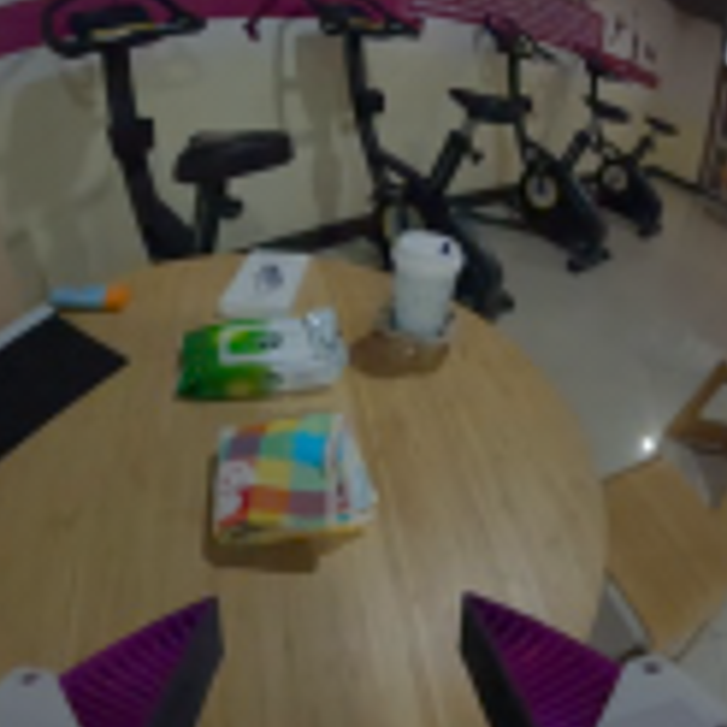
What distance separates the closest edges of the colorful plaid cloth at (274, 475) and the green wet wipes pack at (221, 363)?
9.7 centimetres
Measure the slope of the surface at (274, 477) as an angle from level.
11 deg
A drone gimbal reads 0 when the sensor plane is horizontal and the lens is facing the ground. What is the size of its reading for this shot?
54 deg
